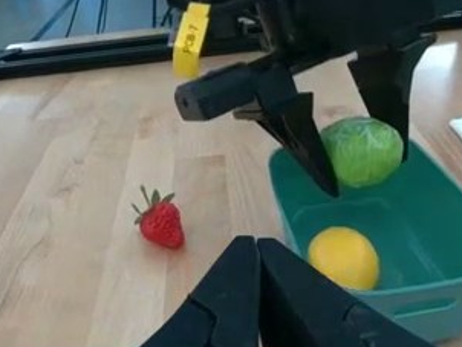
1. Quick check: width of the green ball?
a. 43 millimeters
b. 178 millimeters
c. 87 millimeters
a.
